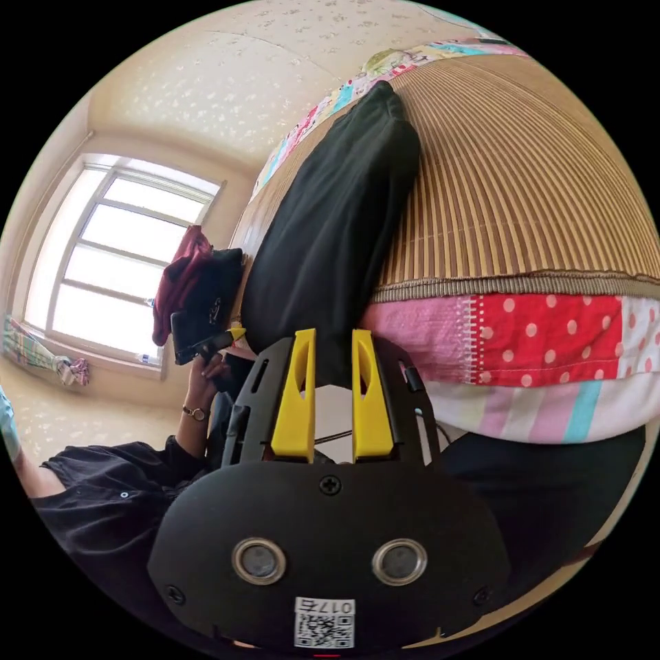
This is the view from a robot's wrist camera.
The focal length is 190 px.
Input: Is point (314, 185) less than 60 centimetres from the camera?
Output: yes
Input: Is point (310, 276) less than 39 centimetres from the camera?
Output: yes
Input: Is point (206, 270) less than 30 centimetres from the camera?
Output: no
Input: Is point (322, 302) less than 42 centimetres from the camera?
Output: yes
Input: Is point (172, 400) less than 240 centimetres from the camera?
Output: yes
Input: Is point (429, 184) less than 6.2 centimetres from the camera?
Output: no
